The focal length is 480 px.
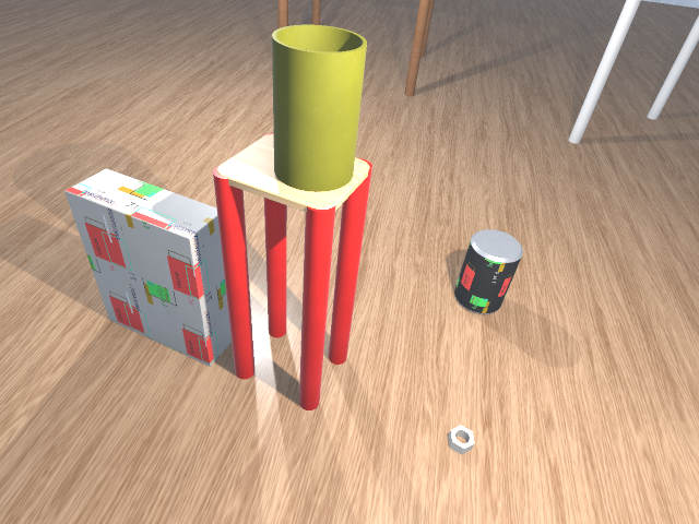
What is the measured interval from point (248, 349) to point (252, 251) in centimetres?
25.6

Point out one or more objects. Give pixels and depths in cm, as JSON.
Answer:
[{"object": "nut", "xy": [464, 435], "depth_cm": 55.6}, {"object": "box", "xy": [155, 262], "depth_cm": 52.1}, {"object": "mug", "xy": [316, 105], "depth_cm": 35.6}, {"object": "can", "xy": [487, 271], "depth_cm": 66.4}]

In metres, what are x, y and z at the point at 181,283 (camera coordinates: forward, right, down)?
(0.523, -0.184, 0.023)

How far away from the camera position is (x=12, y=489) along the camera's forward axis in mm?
474

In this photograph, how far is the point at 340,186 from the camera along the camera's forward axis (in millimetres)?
412

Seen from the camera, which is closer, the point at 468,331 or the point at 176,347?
the point at 176,347

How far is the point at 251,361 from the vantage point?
582 millimetres

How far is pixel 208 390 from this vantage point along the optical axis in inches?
22.80

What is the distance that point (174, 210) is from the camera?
0.506 m

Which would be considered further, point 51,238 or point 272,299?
point 51,238

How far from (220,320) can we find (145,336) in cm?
12.2

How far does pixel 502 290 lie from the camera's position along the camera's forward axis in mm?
691

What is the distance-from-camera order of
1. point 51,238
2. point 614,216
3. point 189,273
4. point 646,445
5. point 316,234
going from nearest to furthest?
point 316,234 < point 189,273 < point 646,445 < point 51,238 < point 614,216

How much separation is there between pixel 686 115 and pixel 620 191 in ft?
2.165

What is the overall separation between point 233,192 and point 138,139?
2.445ft

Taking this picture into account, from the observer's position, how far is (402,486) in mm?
511

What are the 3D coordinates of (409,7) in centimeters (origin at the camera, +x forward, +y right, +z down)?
(223.5, 28.0, -119.8)

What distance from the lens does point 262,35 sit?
1.696 meters
